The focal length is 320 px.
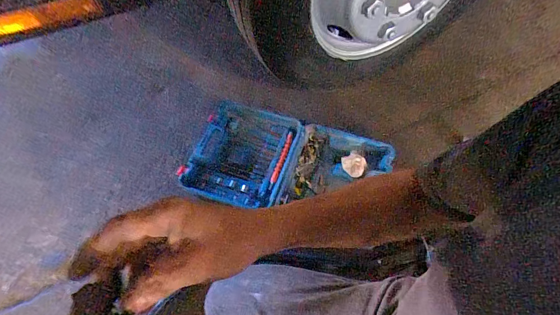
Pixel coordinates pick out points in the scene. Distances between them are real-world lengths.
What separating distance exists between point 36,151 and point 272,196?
2.069ft

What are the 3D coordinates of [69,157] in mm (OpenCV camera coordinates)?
(-553, -1, 844)

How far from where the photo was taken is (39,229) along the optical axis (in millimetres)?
778

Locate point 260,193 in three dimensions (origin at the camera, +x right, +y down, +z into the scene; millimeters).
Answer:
(-49, 90, 809)

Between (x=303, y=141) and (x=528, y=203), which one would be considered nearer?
(x=528, y=203)

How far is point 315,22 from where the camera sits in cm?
73.4

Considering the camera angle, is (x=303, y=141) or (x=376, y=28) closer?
(x=376, y=28)

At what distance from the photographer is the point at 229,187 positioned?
2.643 ft

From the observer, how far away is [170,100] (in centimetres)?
83.4

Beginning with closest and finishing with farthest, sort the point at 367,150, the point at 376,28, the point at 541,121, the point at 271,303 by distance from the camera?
the point at 541,121, the point at 271,303, the point at 376,28, the point at 367,150

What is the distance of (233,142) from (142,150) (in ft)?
0.773

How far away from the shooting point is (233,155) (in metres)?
0.848

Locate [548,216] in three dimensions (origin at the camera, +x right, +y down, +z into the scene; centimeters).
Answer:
(23.0, 5.1, 27.6)

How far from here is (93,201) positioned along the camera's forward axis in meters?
0.810

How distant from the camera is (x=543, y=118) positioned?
26.5 centimetres

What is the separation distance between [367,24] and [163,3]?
0.440 metres

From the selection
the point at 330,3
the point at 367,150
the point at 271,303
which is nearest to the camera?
the point at 271,303

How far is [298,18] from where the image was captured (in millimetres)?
711

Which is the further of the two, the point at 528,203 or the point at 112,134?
the point at 112,134

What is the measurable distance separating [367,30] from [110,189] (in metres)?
0.746

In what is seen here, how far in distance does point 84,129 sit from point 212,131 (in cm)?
33.7

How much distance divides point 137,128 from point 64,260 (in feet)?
1.164

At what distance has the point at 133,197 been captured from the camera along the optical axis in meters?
0.819
